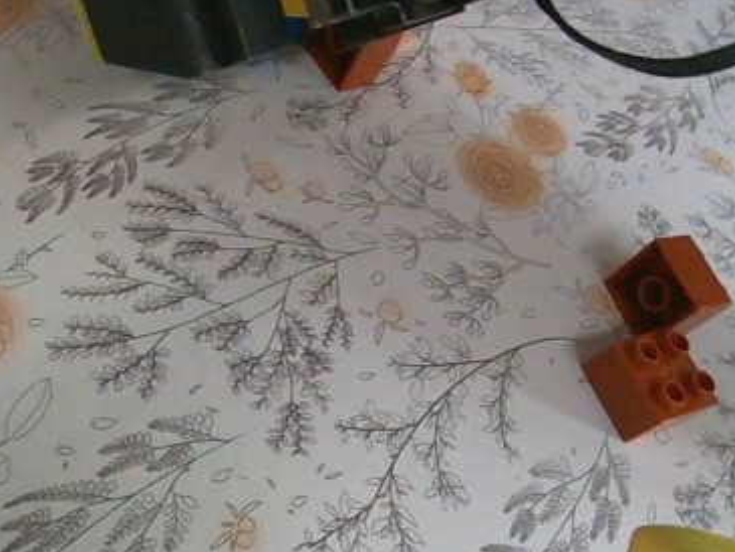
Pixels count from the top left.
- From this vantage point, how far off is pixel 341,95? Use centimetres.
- 32.8 centimetres
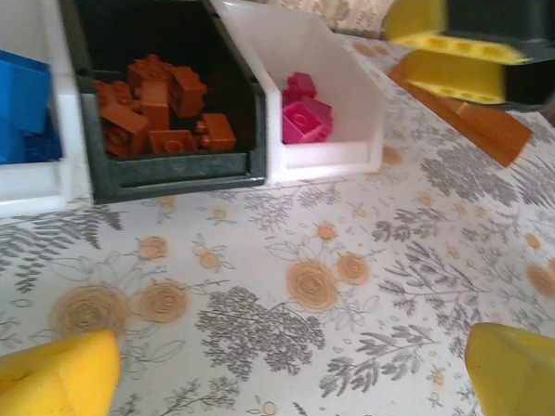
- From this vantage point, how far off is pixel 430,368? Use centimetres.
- 25.7 centimetres
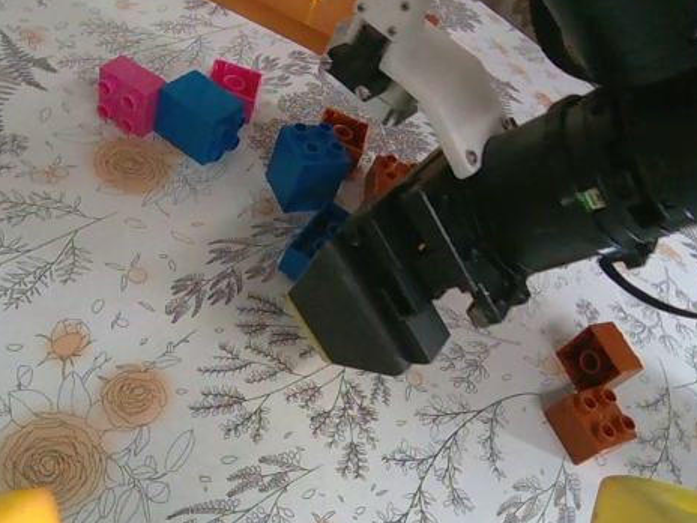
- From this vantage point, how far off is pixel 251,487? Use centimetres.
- 23.5 centimetres
